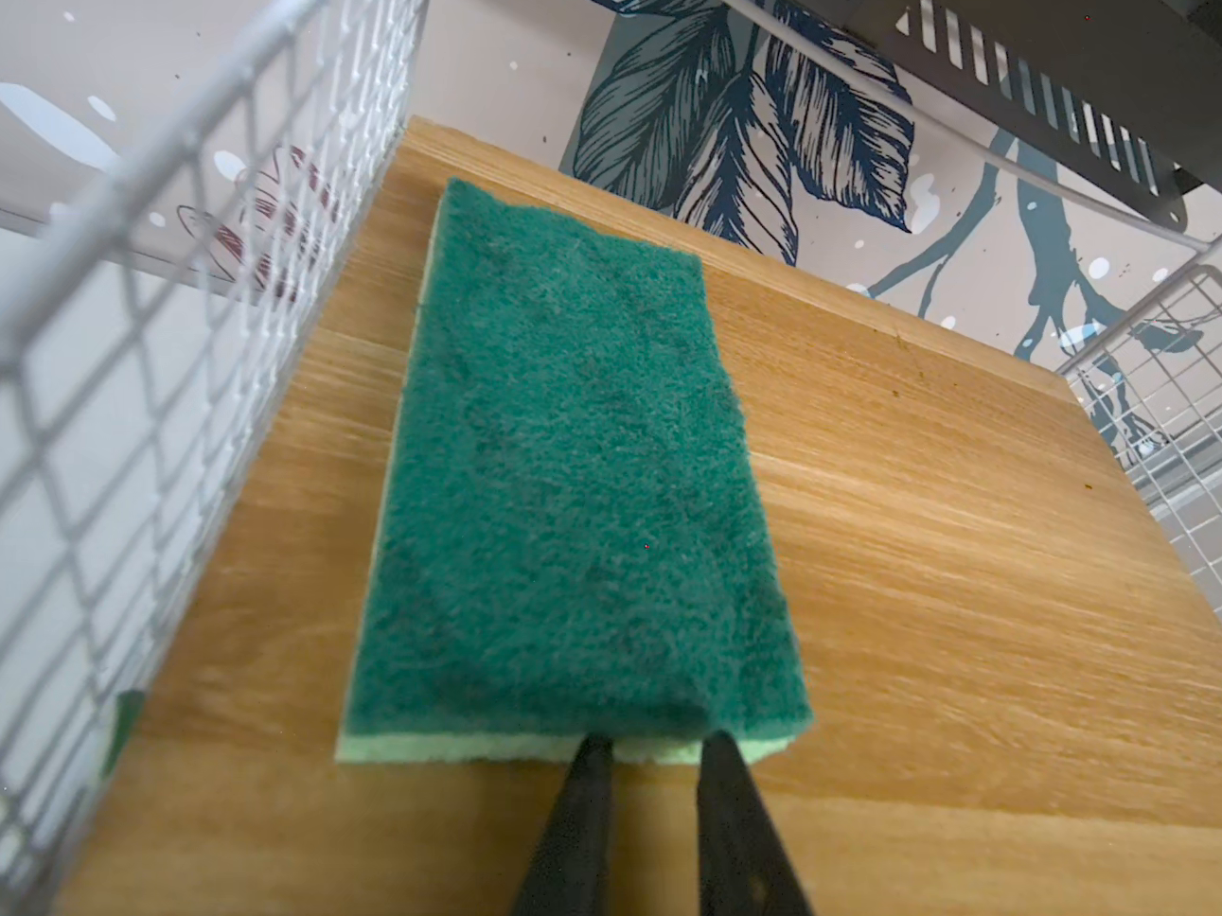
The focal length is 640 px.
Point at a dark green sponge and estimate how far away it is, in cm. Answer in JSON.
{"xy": [572, 589], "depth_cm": 10.2}
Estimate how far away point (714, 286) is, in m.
0.21
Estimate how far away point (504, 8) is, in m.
0.36
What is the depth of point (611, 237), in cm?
16.4
